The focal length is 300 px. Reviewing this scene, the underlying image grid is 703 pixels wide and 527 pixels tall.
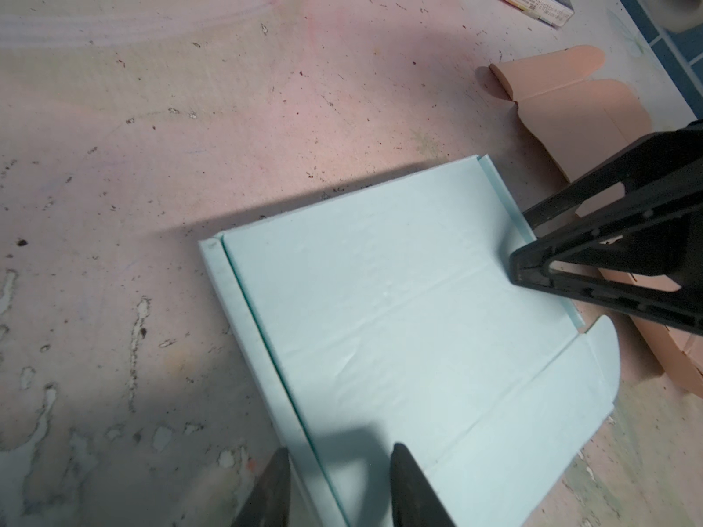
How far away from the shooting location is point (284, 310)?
0.100m

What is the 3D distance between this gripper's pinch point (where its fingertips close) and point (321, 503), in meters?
0.012

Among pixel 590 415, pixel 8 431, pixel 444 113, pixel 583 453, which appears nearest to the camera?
pixel 8 431

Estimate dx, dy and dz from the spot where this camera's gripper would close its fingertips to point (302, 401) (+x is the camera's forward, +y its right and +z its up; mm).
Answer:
(2, -11, 17)

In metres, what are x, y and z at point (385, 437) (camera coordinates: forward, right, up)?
(0.098, 0.012, -0.056)

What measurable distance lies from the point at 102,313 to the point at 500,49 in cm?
38.6

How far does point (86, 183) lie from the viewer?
13.2 centimetres

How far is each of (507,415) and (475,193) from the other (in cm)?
10.2

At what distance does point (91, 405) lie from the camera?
0.104 m

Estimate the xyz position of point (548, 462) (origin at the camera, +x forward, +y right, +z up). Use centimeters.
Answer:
(12.3, 8.3, -7.9)

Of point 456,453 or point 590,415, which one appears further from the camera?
point 590,415

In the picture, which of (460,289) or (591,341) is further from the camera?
(591,341)

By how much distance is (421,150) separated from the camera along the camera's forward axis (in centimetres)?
22.1

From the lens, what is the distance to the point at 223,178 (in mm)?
157

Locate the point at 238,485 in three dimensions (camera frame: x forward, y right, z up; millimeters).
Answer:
(111, -46, -84)

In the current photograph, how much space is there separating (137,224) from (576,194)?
22.0 cm

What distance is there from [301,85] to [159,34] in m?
0.082

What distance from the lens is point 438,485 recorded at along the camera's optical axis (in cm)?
10.0

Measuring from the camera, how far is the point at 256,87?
0.611 feet

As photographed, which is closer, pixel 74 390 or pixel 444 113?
pixel 74 390

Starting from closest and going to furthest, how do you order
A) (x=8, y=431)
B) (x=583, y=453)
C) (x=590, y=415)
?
1. (x=8, y=431)
2. (x=590, y=415)
3. (x=583, y=453)

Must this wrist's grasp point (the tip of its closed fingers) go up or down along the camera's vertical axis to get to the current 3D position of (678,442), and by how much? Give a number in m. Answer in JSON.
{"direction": "down", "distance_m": 0.064}

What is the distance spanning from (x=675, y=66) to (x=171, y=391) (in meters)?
0.814

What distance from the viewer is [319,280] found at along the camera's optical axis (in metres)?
0.110

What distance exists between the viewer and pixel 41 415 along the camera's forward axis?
9.8 centimetres

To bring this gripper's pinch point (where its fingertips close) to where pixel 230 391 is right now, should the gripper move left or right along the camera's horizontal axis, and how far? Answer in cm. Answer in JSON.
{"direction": "left", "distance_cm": 4.7}
